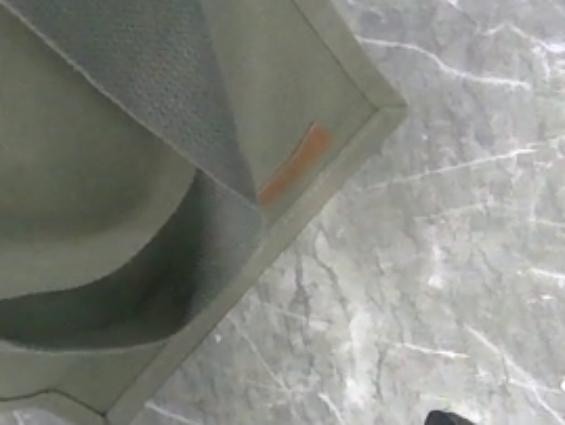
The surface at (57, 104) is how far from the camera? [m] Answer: 0.238
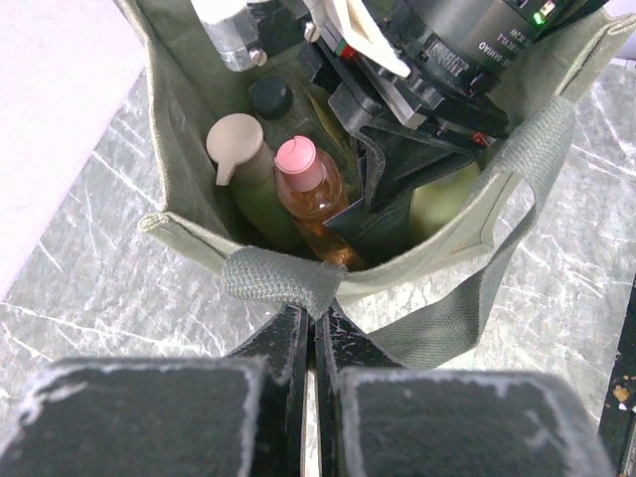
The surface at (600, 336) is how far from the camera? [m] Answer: 0.384
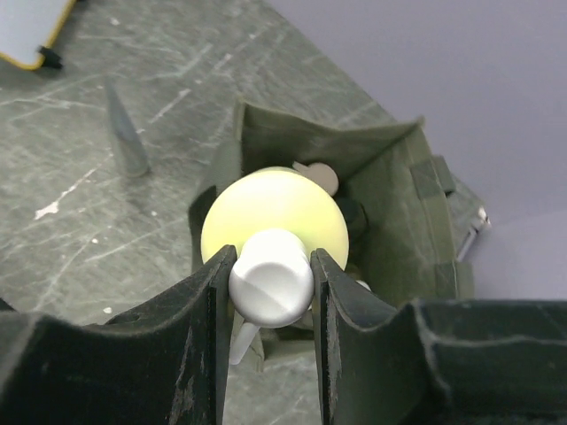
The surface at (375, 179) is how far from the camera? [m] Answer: 0.465
